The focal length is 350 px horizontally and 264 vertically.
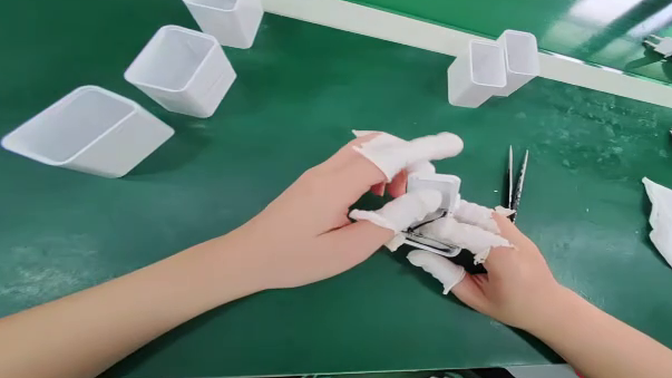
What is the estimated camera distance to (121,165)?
0.892 ft

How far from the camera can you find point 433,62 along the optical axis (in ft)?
1.01

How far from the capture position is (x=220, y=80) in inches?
11.00

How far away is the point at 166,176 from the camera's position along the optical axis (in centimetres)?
29.5

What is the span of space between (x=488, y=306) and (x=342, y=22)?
1.049ft

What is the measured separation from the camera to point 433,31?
288mm

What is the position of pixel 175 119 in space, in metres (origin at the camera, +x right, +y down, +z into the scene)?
(-0.111, -0.070, 0.299)

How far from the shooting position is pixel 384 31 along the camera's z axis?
0.958 feet

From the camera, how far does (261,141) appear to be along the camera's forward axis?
29.2 cm

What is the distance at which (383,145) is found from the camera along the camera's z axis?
0.622 feet

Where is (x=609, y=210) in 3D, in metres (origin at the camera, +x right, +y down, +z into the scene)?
(0.265, 0.033, 0.288)

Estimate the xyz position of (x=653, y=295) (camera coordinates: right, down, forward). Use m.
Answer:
(0.292, 0.138, 0.270)

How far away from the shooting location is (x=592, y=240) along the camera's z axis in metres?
0.28
